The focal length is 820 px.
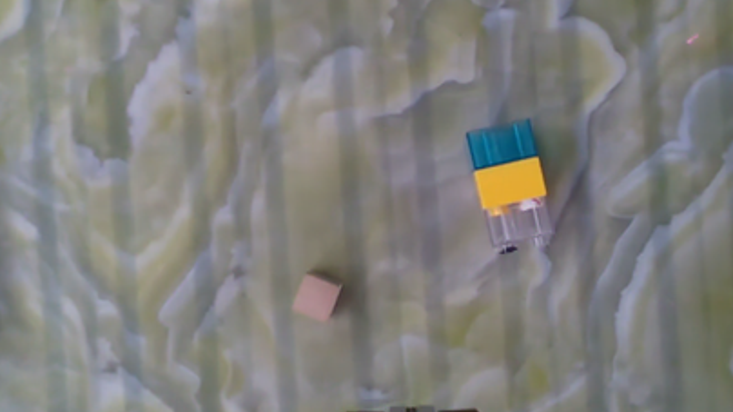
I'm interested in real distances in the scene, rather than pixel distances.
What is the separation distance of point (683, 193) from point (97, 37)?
317 millimetres

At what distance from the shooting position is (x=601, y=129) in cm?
41.9

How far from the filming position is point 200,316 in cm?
43.8

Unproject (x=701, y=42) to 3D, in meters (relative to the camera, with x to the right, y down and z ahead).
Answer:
(0.174, -0.085, 0.415)

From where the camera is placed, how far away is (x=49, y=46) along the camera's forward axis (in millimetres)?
444

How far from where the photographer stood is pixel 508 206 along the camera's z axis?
0.396 m

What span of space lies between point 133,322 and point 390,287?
5.35 inches

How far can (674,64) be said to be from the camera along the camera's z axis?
1.364 ft

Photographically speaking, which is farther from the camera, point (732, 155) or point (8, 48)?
point (8, 48)

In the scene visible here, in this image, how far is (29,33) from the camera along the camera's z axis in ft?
1.461

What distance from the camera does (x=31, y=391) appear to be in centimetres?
44.6

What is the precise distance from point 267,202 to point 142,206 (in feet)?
0.215

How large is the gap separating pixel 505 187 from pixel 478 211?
0.036 m

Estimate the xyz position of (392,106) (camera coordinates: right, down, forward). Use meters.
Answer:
(0.014, -0.052, 0.429)

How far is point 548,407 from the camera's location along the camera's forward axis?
0.423 meters

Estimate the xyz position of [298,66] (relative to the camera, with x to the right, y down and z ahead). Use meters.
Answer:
(-0.036, -0.073, 0.433)

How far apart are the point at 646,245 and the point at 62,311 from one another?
307mm

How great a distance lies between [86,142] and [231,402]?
0.511 feet

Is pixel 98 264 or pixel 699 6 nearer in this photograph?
pixel 699 6

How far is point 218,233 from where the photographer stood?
1.434 feet

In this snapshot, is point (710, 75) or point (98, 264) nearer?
point (710, 75)
